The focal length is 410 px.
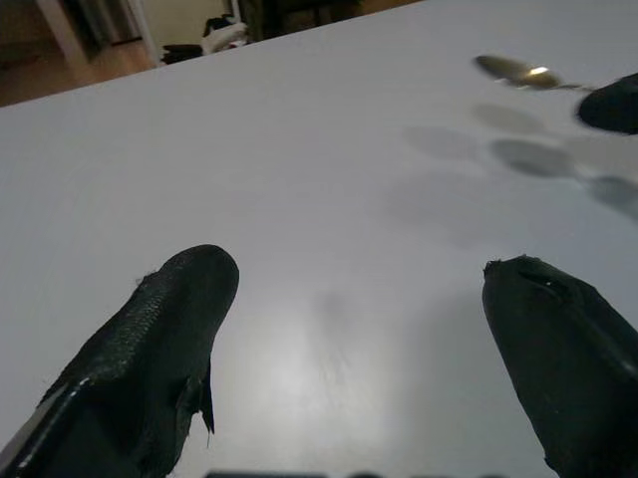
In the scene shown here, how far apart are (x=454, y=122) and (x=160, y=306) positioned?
0.302 metres

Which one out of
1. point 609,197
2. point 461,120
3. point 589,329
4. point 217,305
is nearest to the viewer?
point 589,329

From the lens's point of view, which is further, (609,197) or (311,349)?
(609,197)

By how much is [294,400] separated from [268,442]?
0.063ft

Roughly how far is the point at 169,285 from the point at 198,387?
0.068ft

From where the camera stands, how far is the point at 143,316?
0.221 ft

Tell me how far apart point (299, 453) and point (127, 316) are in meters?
0.107

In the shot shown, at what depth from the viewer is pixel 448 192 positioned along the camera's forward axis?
258 mm

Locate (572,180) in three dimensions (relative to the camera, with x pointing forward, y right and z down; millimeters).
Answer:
(253, 154, -35)

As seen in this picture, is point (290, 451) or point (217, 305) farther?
point (290, 451)

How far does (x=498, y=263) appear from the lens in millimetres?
92

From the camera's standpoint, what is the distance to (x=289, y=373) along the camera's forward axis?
17.4cm

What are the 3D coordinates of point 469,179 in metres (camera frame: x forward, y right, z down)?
(0.266, 0.094, -0.037)

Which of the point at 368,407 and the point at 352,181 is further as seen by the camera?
the point at 352,181

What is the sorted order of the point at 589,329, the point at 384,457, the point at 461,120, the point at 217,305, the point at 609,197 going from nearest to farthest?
the point at 589,329, the point at 217,305, the point at 384,457, the point at 609,197, the point at 461,120

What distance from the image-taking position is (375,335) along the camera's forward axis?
7.16 inches

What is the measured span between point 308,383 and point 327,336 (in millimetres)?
24

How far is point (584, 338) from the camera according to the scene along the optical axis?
0.219 feet

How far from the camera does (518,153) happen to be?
0.923 feet

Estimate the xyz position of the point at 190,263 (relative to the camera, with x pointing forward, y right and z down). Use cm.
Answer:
(8.4, -2.7, 0.5)

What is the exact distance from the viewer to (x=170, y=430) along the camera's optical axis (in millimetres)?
70

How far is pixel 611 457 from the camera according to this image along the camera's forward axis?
6.2cm

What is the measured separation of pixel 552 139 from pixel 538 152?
20 mm
